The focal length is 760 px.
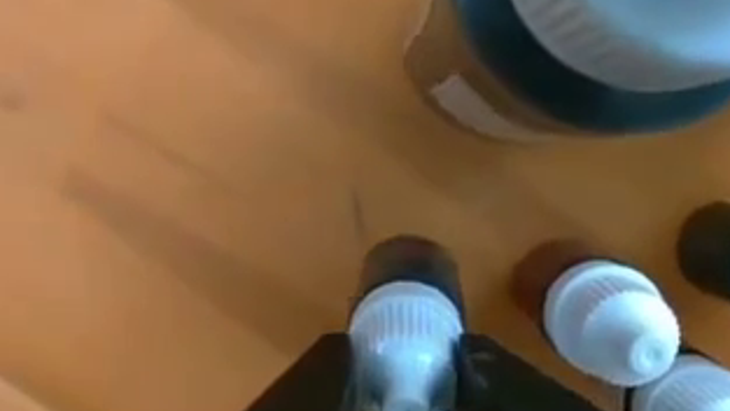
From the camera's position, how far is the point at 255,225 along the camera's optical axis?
5.92 inches

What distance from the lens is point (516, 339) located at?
15.2 cm

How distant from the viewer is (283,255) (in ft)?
0.495

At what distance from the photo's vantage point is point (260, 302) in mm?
152

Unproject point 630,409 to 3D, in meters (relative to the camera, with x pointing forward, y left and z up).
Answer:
(0.129, -0.046, -0.035)

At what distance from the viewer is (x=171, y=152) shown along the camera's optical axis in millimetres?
149

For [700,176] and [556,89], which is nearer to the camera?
[556,89]

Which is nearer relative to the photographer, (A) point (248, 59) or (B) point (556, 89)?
(B) point (556, 89)

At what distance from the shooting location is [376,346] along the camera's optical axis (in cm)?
10.5

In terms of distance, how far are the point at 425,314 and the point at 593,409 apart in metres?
0.035

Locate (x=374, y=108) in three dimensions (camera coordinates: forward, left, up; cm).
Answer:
(14.8, -0.2, 1.9)

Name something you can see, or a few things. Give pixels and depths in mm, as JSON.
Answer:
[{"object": "small dropper bottle", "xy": [402, 330], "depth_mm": 106}]

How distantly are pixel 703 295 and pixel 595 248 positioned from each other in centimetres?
2.4

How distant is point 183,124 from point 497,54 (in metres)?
0.091

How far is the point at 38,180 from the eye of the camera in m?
0.150

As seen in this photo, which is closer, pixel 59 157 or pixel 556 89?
pixel 556 89

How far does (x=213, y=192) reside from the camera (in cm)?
15.0
